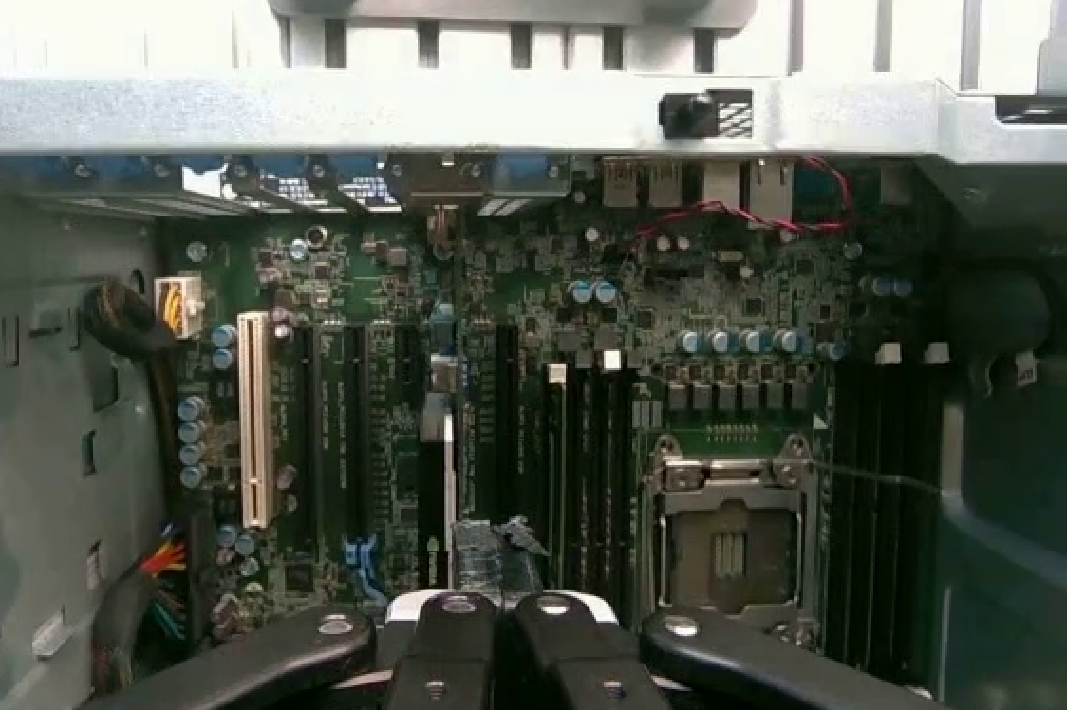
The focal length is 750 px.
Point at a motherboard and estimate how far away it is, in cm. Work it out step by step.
Position in the image: (597, 369)
Edges: (178, 400), (833, 402)
Size in pixels = √((833 − 178)² + (402 − 400)²) = 655 px
Actual size ≈ 27.2 cm
Depth = focal length × actual size ÷ size in pixels = 750 × 27.2 ÷ 655 = 31.1 cm
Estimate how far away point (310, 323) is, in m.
0.30
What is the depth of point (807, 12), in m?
0.32
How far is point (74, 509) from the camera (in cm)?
23.8
